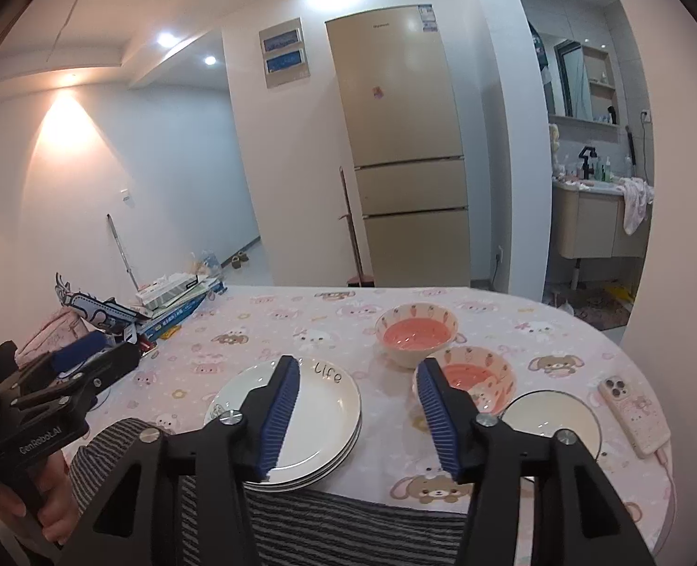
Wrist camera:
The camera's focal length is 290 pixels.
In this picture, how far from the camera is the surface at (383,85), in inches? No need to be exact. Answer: about 42 inches
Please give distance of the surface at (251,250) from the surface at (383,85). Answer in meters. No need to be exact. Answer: about 3.19 meters
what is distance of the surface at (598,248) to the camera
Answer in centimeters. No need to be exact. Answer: about 119 centimeters
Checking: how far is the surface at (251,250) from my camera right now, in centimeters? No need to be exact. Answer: about 386 centimeters
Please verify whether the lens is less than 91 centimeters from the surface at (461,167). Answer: nope
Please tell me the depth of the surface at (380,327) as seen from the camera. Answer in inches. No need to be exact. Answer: about 17 inches
